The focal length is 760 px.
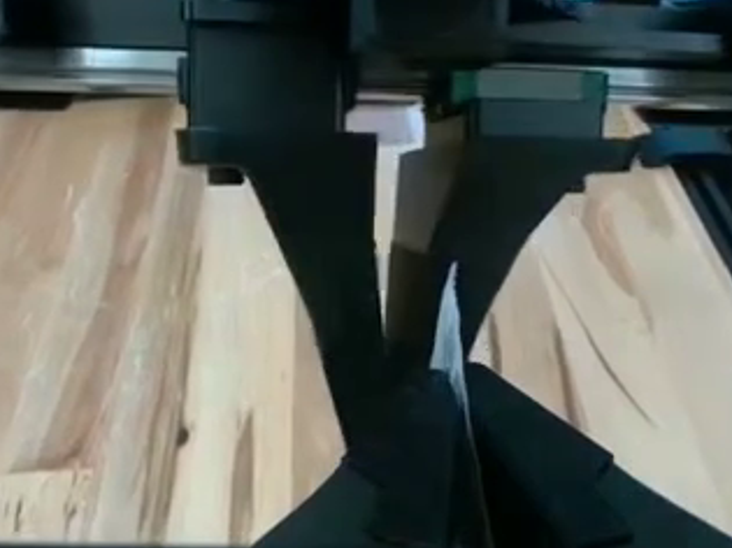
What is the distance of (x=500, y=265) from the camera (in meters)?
0.136

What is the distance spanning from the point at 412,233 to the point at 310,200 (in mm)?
25

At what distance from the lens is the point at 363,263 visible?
13.2 cm

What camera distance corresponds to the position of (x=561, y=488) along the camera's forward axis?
0.222 feet

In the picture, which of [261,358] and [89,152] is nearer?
[261,358]

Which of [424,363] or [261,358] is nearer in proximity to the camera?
[424,363]

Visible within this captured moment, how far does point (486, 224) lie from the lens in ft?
0.432

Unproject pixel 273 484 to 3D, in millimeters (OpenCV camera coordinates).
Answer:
(-41, 91, 327)

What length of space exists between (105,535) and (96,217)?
0.214m

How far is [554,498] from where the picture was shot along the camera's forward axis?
0.217 ft

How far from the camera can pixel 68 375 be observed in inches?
14.76

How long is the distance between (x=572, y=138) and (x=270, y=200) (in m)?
0.052

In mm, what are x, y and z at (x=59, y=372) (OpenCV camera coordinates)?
(-155, 50, 376)

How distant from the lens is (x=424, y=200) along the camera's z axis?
13.9 centimetres

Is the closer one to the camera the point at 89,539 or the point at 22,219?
the point at 89,539

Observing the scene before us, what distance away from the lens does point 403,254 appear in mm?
147

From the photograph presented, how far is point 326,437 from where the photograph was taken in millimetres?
344

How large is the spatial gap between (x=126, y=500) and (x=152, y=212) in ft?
0.643

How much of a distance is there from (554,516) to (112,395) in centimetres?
33.4

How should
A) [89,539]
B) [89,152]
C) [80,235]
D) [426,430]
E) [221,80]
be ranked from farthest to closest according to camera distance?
[89,152] > [80,235] > [89,539] > [221,80] > [426,430]

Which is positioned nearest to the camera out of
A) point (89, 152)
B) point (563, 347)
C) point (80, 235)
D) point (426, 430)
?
point (426, 430)

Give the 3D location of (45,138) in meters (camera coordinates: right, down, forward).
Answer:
(-0.226, -0.096, 0.525)

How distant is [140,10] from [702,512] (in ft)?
0.951
